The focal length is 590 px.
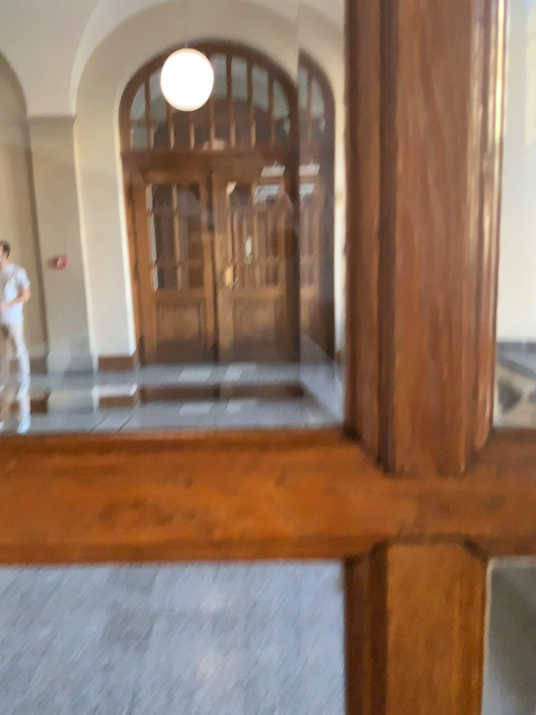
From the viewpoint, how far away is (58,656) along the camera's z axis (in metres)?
2.32

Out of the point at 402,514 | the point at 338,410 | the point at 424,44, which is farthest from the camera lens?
the point at 338,410

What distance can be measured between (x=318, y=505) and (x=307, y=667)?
86.6 inches

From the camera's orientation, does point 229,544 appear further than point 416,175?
Yes

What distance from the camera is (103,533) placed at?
0.27 m

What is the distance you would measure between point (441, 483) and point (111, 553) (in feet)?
0.50

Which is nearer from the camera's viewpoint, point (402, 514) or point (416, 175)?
point (416, 175)

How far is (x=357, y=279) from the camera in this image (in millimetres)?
258

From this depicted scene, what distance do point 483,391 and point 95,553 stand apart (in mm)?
191

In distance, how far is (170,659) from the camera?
2250mm

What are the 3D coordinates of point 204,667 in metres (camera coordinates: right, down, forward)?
(-0.24, 1.19, 2.20)

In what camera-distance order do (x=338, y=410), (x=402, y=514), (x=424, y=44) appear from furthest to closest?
(x=338, y=410) > (x=402, y=514) > (x=424, y=44)

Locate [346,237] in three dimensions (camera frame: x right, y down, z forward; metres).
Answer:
(0.03, -0.05, 0.26)

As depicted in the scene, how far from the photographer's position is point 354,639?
29cm

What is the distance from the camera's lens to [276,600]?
2.43 m

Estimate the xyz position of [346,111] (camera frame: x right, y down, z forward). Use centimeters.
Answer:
(3, -10, 25)

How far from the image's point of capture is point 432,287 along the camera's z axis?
9.8 inches

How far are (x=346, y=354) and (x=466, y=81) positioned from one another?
12 centimetres

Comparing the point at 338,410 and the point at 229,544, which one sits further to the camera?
the point at 338,410

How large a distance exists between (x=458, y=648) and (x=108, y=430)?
19 cm

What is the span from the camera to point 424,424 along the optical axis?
260 mm

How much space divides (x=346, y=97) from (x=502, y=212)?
0.08 meters

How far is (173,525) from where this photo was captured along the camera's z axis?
268 mm
